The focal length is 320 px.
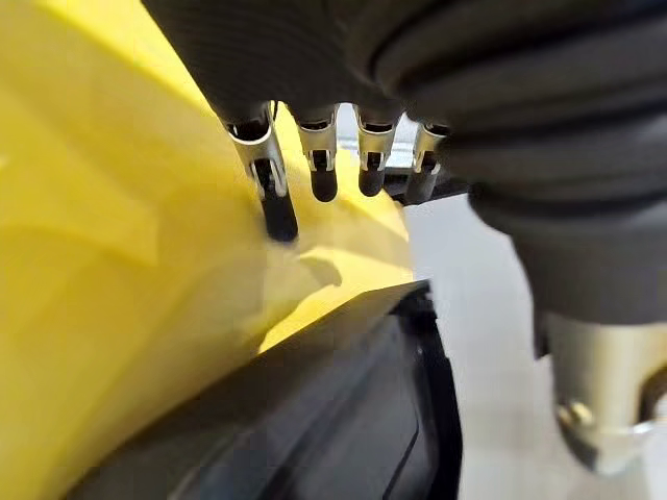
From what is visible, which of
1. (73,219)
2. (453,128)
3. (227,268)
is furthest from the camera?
(227,268)

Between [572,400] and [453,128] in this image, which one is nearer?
[453,128]

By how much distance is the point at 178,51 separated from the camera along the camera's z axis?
7.4cm

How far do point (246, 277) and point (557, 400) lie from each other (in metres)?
0.139

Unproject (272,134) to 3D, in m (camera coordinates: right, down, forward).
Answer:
(-0.023, -0.045, 0.110)

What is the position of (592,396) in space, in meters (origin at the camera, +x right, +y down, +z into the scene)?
(0.084, 0.043, 0.109)

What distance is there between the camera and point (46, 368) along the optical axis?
0.085 meters

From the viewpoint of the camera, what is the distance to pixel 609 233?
0.208 feet

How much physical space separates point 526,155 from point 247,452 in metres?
0.113

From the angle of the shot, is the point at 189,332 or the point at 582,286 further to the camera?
the point at 189,332

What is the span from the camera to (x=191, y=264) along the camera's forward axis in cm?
12.8

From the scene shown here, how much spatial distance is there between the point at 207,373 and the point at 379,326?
0.106 meters

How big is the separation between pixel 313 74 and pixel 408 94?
0.93 inches

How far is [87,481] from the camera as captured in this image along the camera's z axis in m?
0.086

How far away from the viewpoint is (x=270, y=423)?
11.7 cm

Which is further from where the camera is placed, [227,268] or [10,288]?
[227,268]

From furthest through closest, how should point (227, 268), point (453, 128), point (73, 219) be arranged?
point (227, 268), point (73, 219), point (453, 128)

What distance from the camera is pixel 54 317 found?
8.8 centimetres

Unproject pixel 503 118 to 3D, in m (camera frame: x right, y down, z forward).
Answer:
(0.030, -0.028, 0.060)

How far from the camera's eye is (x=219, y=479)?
3.73 inches

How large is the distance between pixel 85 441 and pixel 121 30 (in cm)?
13.4

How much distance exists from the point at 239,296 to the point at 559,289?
0.395 ft

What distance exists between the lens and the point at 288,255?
18.4cm
